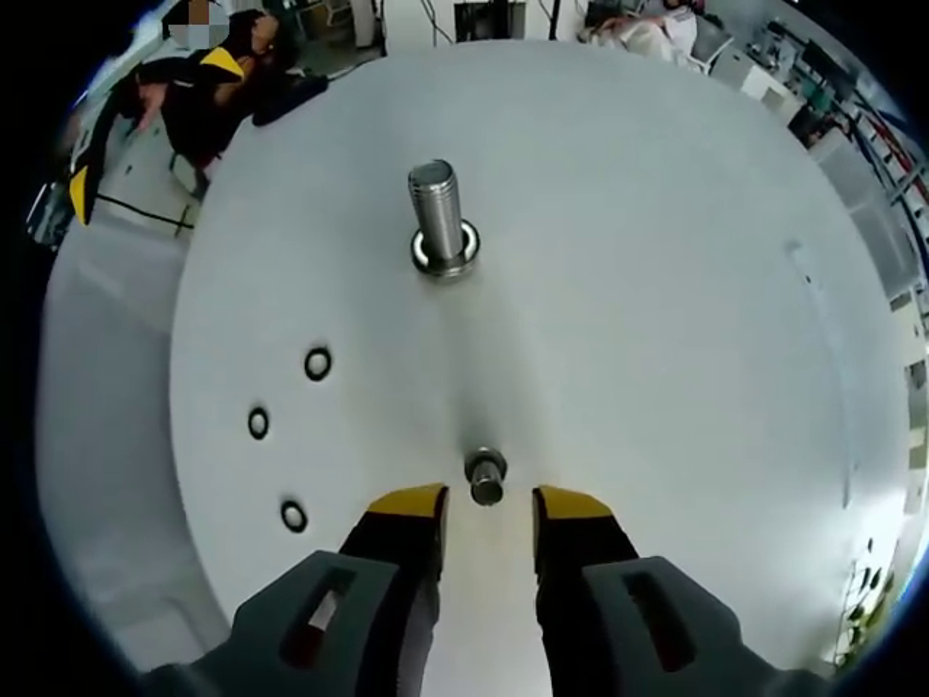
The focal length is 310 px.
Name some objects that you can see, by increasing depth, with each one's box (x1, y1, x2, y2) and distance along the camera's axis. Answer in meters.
large silver metal bolt: [464, 447, 508, 507], 0.124 m
large silver metal bolt: [408, 160, 479, 277], 0.133 m

